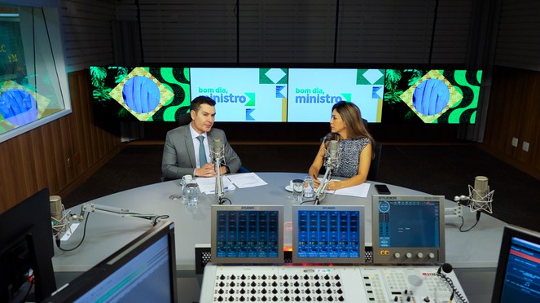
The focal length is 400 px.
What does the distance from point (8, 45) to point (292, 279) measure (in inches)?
148

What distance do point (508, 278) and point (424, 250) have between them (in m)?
0.36

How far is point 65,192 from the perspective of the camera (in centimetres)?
467

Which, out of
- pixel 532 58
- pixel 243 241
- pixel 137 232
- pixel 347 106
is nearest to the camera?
pixel 243 241

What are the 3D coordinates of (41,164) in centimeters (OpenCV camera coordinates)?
(-240, 13, 420)

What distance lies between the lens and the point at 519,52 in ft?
19.2

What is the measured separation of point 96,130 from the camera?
5.68 meters

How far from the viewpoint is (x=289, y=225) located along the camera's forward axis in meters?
2.21

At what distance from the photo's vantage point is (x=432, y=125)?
22.8ft

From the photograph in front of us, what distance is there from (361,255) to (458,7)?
6.28 m

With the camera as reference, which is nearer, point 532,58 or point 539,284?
point 539,284

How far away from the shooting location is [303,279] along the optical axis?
154 cm

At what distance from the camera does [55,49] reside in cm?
453

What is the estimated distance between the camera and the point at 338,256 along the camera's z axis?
5.33 feet

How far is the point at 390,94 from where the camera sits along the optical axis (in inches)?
233

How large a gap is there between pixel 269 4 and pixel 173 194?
470 cm

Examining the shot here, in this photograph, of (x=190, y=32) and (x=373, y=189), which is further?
(x=190, y=32)

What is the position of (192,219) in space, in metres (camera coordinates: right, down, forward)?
(-0.44, 0.39, 2.29)

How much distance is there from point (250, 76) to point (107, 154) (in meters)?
2.46

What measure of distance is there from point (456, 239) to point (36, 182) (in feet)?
12.9

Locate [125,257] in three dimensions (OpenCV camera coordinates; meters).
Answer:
(-0.39, 0.29, 1.09)

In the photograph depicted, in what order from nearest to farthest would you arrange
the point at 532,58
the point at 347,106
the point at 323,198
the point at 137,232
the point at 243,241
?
the point at 243,241, the point at 137,232, the point at 323,198, the point at 347,106, the point at 532,58

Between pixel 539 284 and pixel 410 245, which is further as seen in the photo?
pixel 410 245
